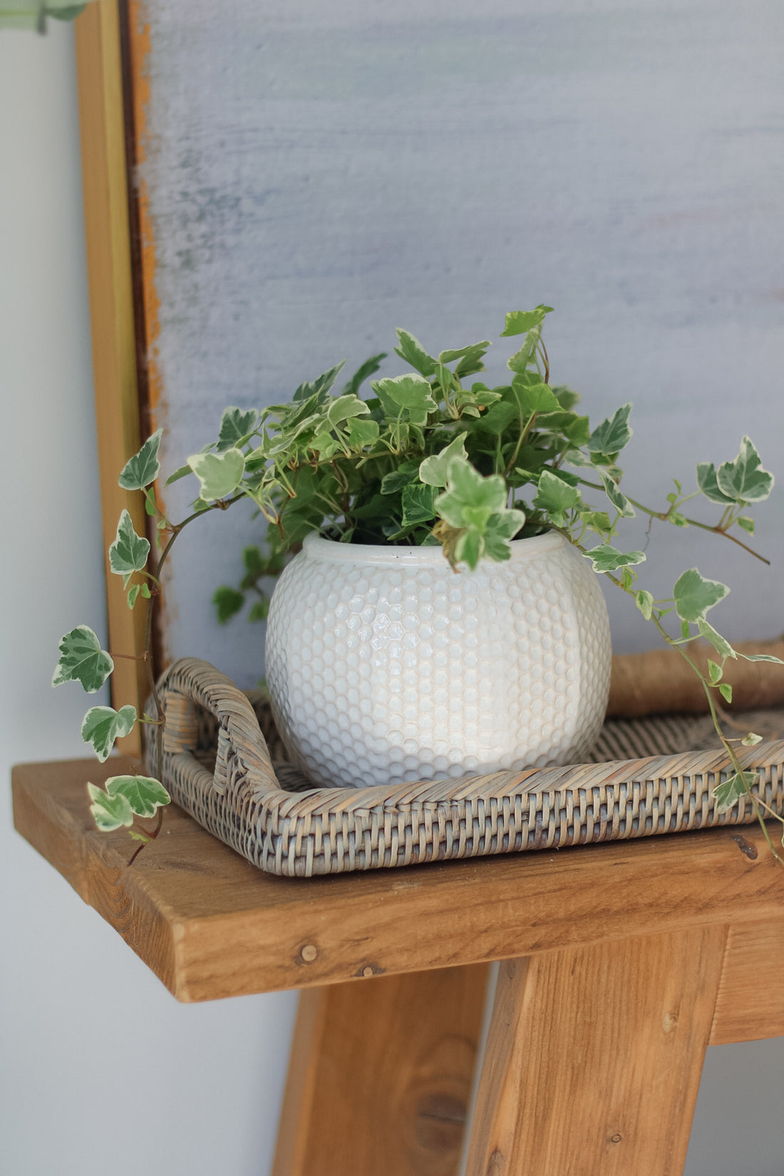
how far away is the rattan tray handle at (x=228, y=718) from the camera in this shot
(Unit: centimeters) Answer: about 75.4 centimeters
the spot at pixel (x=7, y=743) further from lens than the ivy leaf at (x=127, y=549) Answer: yes
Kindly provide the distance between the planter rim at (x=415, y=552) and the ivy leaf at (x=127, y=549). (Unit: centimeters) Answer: about 14.7 centimeters
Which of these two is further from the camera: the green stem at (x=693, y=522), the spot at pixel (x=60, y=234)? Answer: the spot at pixel (x=60, y=234)
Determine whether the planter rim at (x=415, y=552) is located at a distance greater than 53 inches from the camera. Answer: no
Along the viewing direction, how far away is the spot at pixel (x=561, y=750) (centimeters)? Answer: about 76.8 centimeters
